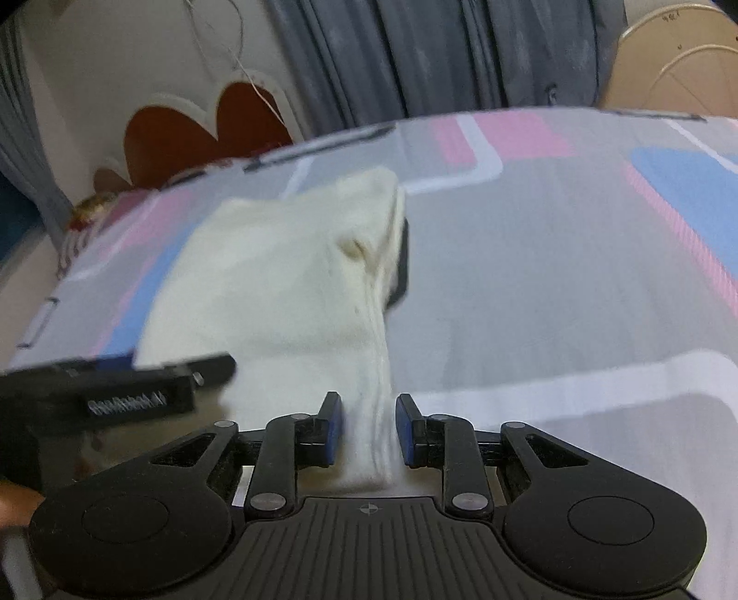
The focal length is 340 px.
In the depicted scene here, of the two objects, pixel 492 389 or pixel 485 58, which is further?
pixel 485 58

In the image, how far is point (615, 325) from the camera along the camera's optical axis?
0.501ft

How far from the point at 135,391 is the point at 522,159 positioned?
36.1 centimetres

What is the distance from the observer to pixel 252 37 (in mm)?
949

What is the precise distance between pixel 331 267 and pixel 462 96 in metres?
1.23

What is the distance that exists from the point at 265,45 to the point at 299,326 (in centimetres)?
137.8

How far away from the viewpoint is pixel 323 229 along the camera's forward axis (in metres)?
0.25

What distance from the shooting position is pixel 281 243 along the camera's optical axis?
0.25m

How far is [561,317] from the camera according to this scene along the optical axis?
169 millimetres

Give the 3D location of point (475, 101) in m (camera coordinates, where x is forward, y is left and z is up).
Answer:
(1.059, -0.414, 0.816)

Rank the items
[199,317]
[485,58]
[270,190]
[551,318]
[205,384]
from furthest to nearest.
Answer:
1. [485,58]
2. [270,190]
3. [199,317]
4. [551,318]
5. [205,384]

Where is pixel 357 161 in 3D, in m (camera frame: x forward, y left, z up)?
(0.377, 0.010, 0.186)

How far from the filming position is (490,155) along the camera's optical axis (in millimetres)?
310

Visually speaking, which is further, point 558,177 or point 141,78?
point 141,78

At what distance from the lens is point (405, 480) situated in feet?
0.38

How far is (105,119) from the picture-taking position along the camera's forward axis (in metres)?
1.11

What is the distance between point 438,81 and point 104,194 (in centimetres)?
153.5

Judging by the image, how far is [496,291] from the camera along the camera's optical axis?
195 millimetres

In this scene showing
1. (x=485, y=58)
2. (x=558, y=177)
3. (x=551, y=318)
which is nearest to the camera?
(x=551, y=318)

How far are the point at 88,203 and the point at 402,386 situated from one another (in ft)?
5.77

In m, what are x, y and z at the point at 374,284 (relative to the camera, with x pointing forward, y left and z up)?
(0.200, -0.005, 0.020)

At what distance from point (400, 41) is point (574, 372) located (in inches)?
48.93

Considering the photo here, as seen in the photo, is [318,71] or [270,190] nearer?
[270,190]
